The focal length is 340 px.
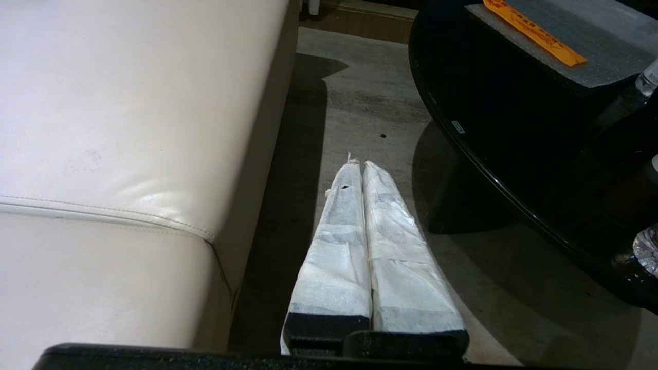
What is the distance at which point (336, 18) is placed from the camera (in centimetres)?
152.1

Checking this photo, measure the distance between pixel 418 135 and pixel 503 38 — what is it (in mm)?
469

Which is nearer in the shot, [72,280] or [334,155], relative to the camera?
[72,280]

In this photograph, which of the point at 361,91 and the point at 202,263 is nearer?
the point at 202,263

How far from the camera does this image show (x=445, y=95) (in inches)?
20.24

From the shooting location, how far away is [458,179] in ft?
2.171

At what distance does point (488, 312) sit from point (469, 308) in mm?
45

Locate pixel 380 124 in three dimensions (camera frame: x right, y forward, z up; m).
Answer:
(0.174, 1.118, 0.224)

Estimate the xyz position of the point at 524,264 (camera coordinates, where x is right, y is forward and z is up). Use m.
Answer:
(0.510, 0.861, -0.191)

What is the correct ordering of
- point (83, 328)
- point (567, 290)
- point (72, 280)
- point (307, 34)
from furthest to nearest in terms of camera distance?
point (307, 34) > point (567, 290) > point (72, 280) > point (83, 328)

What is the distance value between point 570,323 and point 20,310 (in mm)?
992

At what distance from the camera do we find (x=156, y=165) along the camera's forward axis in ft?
1.212

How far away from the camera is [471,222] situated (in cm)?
83.6

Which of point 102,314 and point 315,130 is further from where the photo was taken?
point 315,130

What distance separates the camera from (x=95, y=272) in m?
0.295

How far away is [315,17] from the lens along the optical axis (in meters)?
1.504

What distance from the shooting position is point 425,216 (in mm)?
913

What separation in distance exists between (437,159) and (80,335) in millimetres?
982

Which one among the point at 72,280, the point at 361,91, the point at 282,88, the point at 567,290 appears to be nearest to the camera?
the point at 72,280

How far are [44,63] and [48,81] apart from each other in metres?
0.038

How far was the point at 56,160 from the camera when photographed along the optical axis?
1.175 ft

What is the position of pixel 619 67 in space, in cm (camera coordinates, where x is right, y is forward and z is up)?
(56.3, 63.9, 24.0)

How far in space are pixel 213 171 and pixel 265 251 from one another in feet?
1.455
